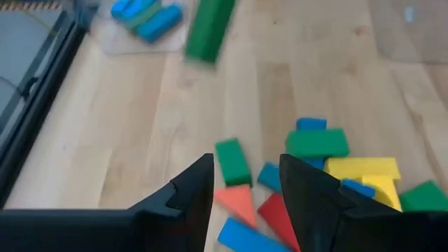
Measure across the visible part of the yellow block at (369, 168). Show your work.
Real size ~ 7.5 cm
Edge pixels: (325, 168), (397, 168)
Size in the image = 397 - 325 = 72 px
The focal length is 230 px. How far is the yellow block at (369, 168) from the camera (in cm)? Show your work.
Depth = focal length * real size / size in the image = 230 * 7.5 / 72 = 24.0 cm
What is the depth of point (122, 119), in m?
0.305
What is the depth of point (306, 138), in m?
0.245
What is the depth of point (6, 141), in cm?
27.6
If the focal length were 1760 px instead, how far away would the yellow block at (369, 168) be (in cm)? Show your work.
Depth = focal length * real size / size in the image = 1760 * 7.5 / 72 = 183.3 cm
